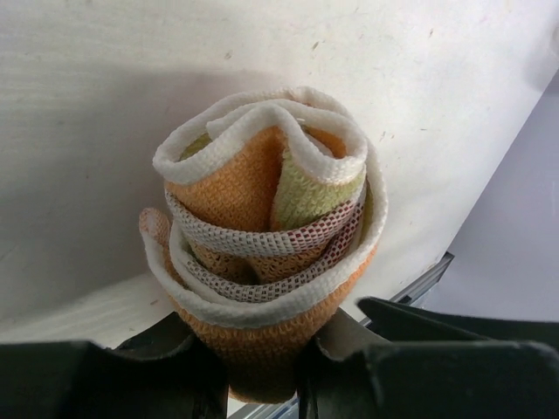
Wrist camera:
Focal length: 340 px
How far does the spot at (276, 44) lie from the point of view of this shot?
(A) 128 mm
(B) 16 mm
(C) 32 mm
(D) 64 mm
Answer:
A
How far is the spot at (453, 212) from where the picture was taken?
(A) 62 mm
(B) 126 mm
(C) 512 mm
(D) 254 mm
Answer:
C
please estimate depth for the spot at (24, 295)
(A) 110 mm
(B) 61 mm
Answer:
A
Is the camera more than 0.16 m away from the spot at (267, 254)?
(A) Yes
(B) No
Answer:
B
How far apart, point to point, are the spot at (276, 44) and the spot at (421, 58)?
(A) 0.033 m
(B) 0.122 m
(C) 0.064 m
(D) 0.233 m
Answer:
B
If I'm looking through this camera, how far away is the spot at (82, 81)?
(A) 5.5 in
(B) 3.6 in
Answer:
B
